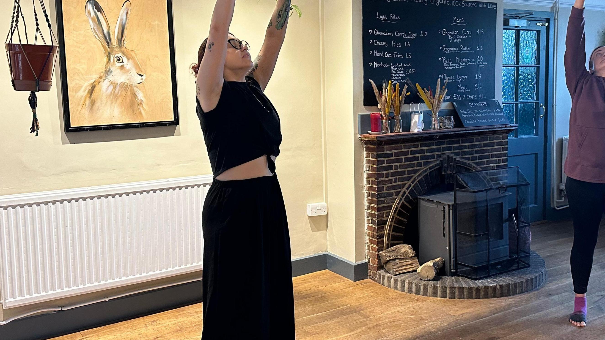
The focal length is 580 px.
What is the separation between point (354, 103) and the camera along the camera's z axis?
4422 millimetres

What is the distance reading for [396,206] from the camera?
14.9 feet

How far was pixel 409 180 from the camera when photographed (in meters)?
4.61

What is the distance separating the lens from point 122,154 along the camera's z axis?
3.98 metres

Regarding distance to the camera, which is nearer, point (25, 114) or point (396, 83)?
point (25, 114)

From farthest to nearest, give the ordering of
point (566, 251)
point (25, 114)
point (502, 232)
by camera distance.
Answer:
point (566, 251) > point (502, 232) > point (25, 114)

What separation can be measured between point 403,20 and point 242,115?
2.64 meters

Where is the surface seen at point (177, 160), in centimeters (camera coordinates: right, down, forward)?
(-89, -7, 421)

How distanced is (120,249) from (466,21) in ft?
10.8

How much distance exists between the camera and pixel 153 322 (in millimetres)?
4000

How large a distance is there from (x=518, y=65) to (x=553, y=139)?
952 mm

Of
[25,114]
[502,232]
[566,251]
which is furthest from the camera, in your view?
[566,251]

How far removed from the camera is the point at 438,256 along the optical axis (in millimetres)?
4386

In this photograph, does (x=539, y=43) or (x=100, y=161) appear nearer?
(x=100, y=161)

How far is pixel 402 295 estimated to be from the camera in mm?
4263

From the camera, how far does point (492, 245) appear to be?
4.31 metres

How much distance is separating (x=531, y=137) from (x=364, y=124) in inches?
97.5

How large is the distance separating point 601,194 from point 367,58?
192cm

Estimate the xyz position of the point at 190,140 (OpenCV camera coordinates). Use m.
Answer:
(-0.81, -0.21, 4.24)

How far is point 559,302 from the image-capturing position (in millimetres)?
3980

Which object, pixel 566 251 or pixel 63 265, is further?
pixel 566 251

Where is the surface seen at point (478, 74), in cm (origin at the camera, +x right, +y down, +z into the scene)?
(155, -84, 500)

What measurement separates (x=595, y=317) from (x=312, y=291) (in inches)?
76.9
